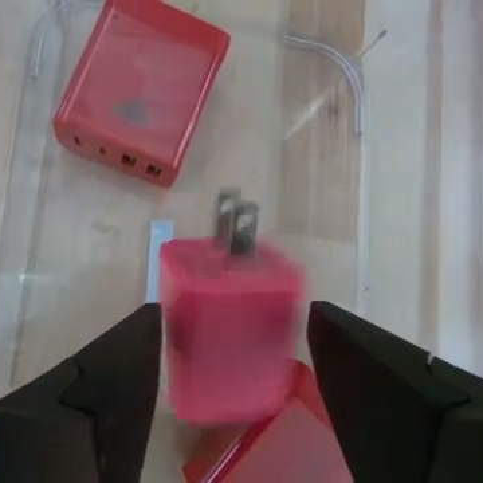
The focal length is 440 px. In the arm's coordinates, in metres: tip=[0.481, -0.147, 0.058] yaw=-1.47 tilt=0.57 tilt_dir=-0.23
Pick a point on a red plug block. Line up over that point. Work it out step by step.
Red plug block: pixel (125, 121)
Spot straight below the gripper: (241, 321)
Offset right in the image: about -0.031 m
Offset up in the image: about 0.065 m
Image right, in the arm's axes = (cos(yaw), sin(yaw)) = (cos(-1.47), sin(-1.47)) = (0.101, -0.995)
Image up, in the arm's axes = (-sin(yaw), cos(yaw)) = (0.995, 0.101)
Move = offset right * image right + offset up * image up = -0.031 * (0.101, -0.995) + 0.065 * (0.995, 0.101) = (0.062, 0.037) m
Target = tip + move = (0.481, -0.147) + (0.062, 0.037) = (0.543, -0.110) m
Distance to move = sqrt(0.062^2 + 0.037^2) = 0.072 m
Lined up before moving (within 0.02 m)? 0.072 >= 0.02, so no
